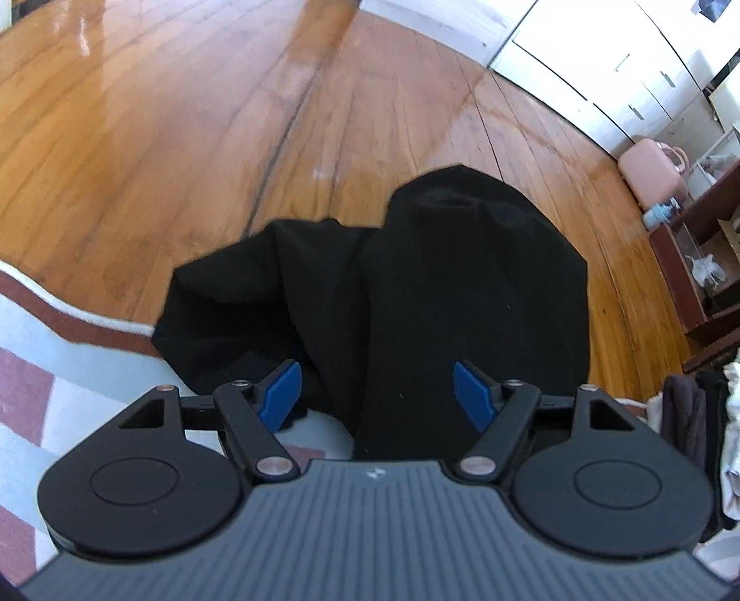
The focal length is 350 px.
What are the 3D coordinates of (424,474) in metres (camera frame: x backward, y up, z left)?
(-0.060, -0.033, -0.010)

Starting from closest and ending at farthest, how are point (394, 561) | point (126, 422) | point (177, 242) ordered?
point (394, 561) → point (126, 422) → point (177, 242)

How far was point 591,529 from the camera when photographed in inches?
1.55

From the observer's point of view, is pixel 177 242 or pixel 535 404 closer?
pixel 535 404

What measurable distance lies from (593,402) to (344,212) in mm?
283

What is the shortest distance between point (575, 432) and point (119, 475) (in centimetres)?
10.1

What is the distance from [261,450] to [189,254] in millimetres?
219

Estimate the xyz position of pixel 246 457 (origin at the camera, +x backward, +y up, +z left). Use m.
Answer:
(-0.065, -0.033, 0.027)

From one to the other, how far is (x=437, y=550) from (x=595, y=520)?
0.091 feet

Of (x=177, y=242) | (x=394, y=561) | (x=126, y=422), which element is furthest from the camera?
(x=177, y=242)

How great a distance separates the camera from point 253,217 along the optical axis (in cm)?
28.1

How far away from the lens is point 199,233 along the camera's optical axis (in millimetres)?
252

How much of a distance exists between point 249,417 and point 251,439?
0.011 metres

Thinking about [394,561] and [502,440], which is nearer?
[394,561]

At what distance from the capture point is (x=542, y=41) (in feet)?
2.544

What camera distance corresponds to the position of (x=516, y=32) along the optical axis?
770mm

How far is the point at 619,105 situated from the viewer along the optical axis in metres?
0.894

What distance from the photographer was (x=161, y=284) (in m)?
0.219

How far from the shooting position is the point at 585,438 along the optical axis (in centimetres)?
6.4

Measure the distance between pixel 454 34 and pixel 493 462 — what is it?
1.165 meters

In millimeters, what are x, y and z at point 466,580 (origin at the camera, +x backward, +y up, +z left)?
(-38, -41, -14)

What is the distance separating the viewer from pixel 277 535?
0.148 feet

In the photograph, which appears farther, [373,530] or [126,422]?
[126,422]
